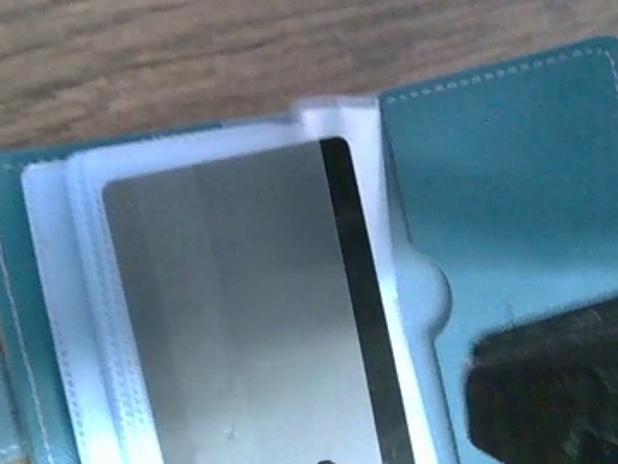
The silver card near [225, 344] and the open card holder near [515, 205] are 7.3 cm apart.
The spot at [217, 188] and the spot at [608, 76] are 8.6 cm apart.
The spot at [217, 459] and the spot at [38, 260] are 5.6 cm apart.
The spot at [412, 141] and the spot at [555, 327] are 7.5 cm apart.
